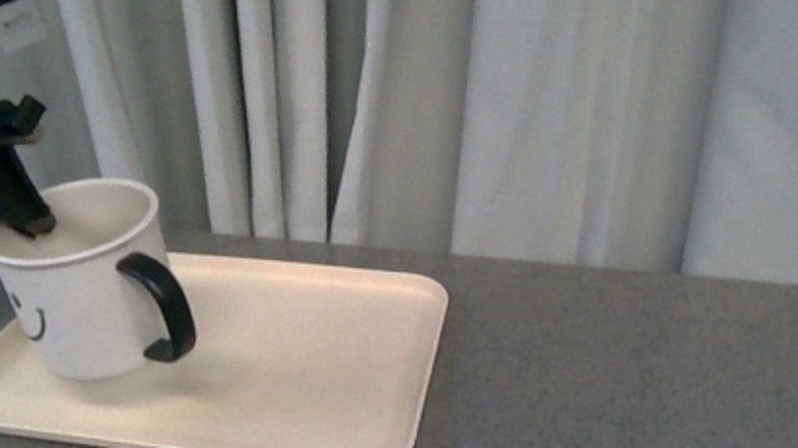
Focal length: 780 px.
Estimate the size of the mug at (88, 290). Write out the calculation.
Real size ≈ 12.1 cm
Endpoints: (57, 187), (114, 374)
Size in the image = √((114 - 57)² + (374 - 187)²) = 195 px
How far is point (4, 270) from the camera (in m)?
0.426
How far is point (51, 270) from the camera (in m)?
0.416
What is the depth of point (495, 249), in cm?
66.5
